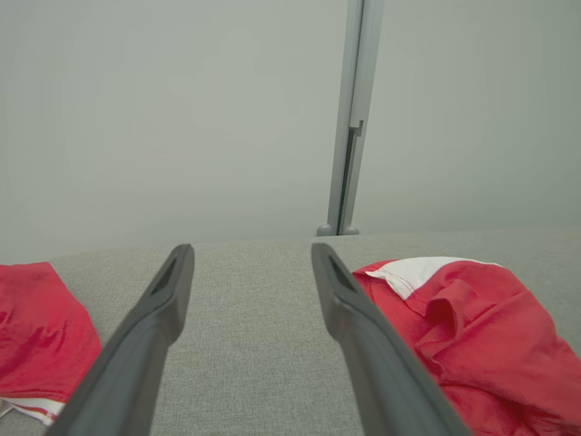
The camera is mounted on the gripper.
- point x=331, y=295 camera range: 84 mm
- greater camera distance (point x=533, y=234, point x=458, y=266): point x=533, y=234
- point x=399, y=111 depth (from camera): 703 mm
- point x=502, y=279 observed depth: 287 mm
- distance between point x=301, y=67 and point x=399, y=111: 242 mm
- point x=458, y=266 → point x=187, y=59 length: 616 mm
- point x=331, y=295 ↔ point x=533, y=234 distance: 589 mm
